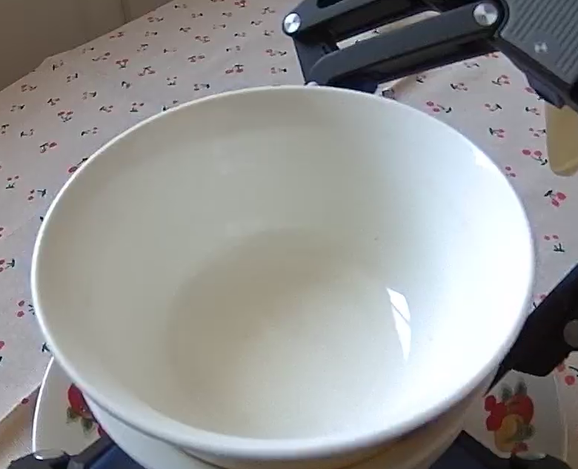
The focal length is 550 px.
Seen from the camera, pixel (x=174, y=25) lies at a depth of 50.0 cm.
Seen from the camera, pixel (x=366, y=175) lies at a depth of 15.8 cm.
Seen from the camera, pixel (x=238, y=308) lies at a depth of 15.1 cm.
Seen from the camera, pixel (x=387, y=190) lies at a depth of 15.6 cm.
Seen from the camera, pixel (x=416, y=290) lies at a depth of 14.8 cm.
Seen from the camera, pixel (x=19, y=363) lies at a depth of 23.7 cm.
